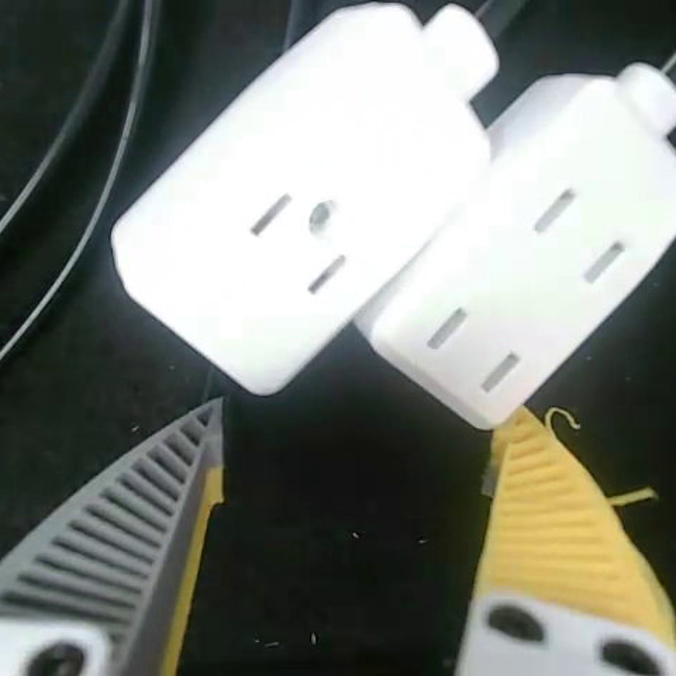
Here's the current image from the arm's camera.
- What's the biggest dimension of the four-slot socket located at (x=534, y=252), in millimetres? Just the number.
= 57
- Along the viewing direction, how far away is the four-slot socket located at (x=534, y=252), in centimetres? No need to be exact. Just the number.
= 9
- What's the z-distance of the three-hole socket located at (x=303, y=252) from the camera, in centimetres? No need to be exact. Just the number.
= 9
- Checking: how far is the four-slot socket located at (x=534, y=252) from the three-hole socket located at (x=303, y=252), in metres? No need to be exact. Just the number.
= 0.03
